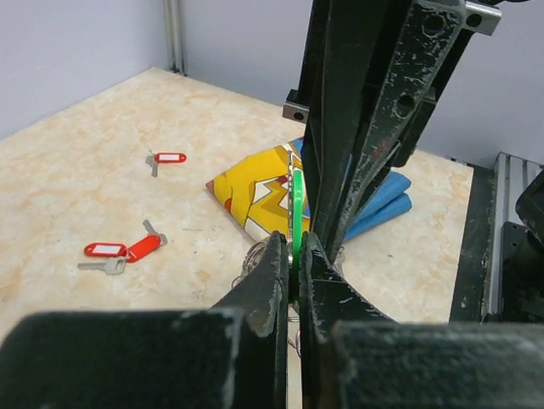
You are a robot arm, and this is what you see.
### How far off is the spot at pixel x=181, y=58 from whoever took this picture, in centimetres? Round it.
It's roughly 92 centimetres from the lens.

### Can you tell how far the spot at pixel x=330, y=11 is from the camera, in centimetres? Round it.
I'd estimate 15 centimetres.

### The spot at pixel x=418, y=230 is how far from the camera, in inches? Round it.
22 inches or so.

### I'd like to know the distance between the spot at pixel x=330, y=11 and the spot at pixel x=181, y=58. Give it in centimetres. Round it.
roughly 85 centimetres

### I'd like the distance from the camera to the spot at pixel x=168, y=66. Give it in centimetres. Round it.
Approximately 93 centimetres.

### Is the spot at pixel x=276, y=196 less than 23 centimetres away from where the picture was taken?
No

